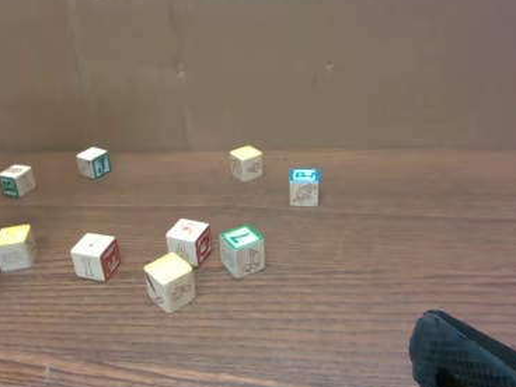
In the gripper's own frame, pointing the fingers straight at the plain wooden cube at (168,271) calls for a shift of 2.2 centimeters to the left and 15.7 centimeters down.
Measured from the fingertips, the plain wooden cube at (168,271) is 27.4 centimeters away.
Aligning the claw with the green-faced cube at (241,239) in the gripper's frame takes 3.8 centimeters to the right and 14.8 centimeters down.
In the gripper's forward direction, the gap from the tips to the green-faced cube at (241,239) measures 25.7 centimeters.
